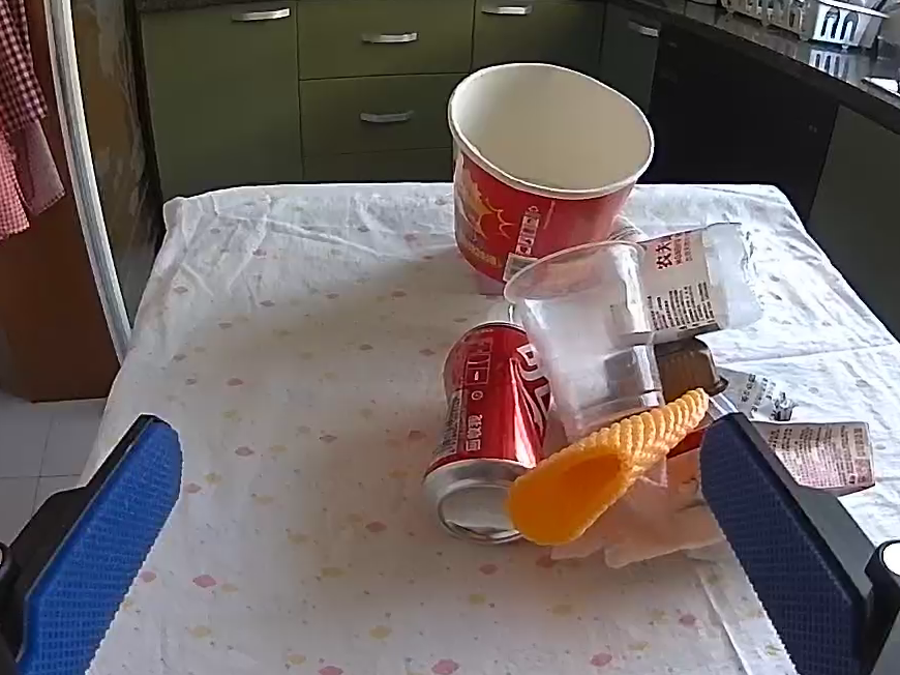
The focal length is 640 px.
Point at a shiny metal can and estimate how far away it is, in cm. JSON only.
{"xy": [497, 387], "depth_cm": 30.1}
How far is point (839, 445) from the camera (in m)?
0.272
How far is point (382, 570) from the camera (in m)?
0.281
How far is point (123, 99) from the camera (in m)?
1.333
